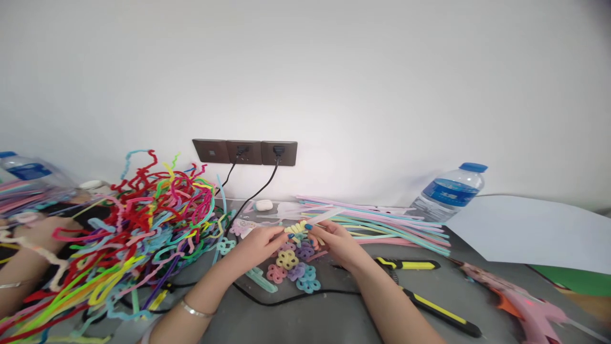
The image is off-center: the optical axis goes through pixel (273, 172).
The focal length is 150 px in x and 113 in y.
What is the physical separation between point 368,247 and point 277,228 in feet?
0.735

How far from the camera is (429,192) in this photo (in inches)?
13.22

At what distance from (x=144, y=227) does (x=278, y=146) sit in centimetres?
32.1

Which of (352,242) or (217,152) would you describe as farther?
(217,152)

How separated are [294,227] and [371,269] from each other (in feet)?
0.444

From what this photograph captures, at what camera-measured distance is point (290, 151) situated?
0.351 m

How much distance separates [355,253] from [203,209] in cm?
30.2

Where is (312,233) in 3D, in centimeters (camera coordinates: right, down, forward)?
(7.2, 14.8, 27.4)

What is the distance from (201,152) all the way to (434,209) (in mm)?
588

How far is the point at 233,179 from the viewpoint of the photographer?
473 millimetres

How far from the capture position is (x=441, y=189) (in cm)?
31.2

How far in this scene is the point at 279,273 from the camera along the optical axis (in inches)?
11.14

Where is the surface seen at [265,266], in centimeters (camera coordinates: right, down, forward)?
(-1.7, 25.8, 30.8)

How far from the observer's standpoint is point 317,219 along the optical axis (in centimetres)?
29.6

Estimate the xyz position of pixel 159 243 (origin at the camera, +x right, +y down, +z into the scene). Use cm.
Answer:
(-20.3, 16.7, 26.4)

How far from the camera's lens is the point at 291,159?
14.21 inches

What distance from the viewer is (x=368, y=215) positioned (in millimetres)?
364

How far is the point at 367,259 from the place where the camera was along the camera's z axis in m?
0.233

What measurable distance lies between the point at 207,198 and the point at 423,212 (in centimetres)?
51.2
